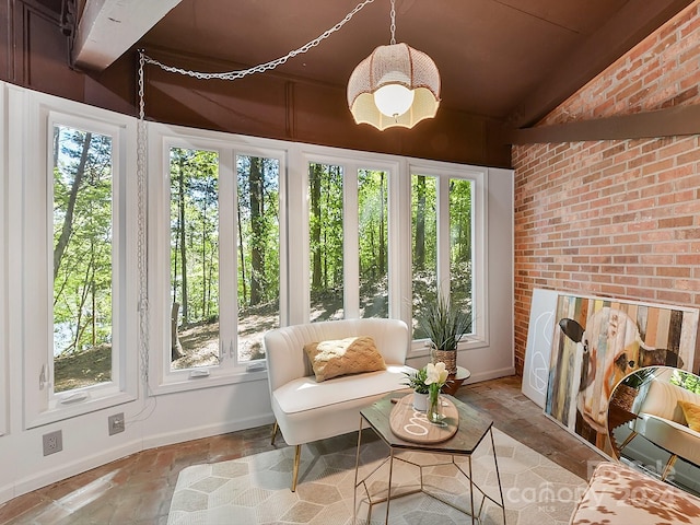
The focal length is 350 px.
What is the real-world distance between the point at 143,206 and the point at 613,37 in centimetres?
374

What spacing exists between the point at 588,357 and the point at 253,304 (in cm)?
268

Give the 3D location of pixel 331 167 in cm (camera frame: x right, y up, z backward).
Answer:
(-17, 89, -323)

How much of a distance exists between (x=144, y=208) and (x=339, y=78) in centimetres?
195

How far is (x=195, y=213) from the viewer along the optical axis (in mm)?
2748

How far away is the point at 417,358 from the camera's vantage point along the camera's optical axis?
3.50m

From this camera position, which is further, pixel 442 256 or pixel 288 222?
pixel 442 256

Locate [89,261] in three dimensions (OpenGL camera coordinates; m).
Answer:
(-1.80, 0.00, -2.38)

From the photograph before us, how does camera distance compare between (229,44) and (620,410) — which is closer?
(620,410)

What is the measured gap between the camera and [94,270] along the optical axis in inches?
94.7

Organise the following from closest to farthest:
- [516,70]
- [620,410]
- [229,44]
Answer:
1. [620,410]
2. [229,44]
3. [516,70]

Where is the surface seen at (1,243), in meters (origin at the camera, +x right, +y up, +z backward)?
(-1.99, 0.11, -1.97)

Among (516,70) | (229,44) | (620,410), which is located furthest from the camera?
(516,70)

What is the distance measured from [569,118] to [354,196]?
2.12 m

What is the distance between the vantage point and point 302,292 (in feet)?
10.0

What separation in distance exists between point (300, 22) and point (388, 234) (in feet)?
6.20

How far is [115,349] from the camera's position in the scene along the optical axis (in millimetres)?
2475

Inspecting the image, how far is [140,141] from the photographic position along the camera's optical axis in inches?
99.2

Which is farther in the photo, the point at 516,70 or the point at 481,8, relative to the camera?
the point at 516,70

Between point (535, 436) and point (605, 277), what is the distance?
139 cm

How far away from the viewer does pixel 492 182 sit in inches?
151

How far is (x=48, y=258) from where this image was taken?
217 cm

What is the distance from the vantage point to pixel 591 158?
2943 millimetres
